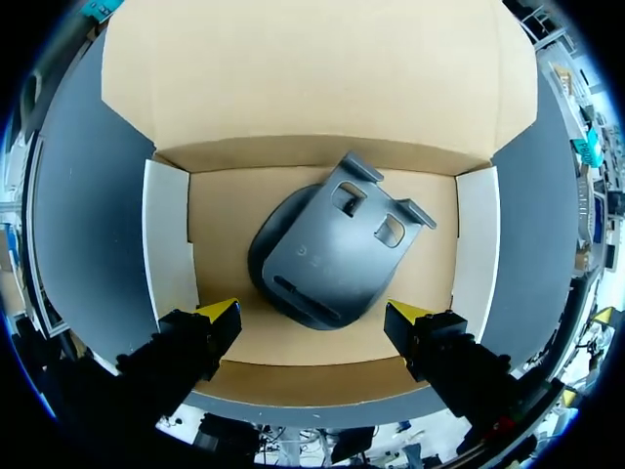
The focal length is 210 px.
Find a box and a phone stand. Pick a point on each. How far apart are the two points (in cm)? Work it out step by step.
Box: at (169, 234), depth ≈ 9.9 cm
Phone stand: at (327, 258), depth ≈ 9.7 cm
Gap across the image ≈ 9.1 cm
Depth gap = 9.9 - 9.7 = 0.2 cm
Straight-line distance = sqrt(gap across the image^2 + depth gap^2) = sqrt(9.1^2 + 0.2^2) = 9.1 cm
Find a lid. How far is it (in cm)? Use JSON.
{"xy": [323, 78], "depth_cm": 6.4}
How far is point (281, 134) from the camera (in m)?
0.078
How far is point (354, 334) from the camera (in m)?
0.121
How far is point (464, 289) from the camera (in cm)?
10.9
